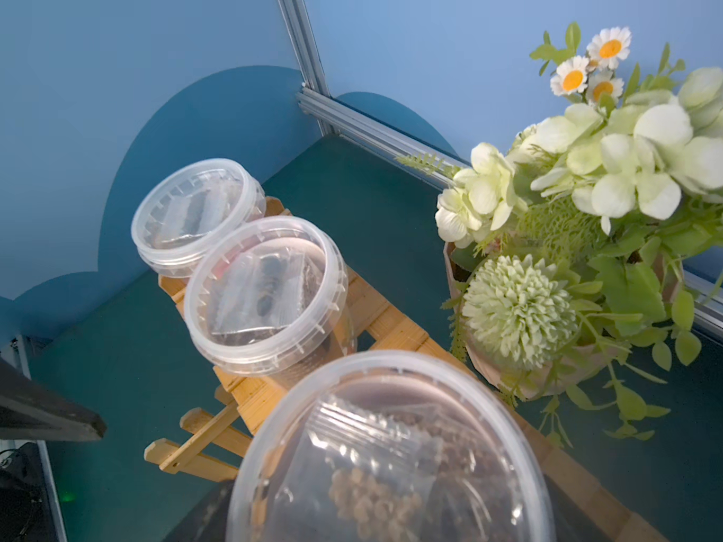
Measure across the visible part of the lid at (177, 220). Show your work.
Physical span ≈ 6.5 cm
Edge pixels: (139, 251), (244, 169)
Span in pixels = √((244 − 139)² + (251 − 169)²) = 133 px
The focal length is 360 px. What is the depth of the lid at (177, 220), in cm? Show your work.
Depth = focal length × physical span / span in pixels = 360 × 6.5 / 133 = 17.6 cm
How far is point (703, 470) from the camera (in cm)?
36.6
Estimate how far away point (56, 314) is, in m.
0.660
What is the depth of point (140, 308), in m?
0.646
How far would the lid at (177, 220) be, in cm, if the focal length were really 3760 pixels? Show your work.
Depth = focal length × physical span / span in pixels = 3760 × 6.5 / 133 = 183.8 cm
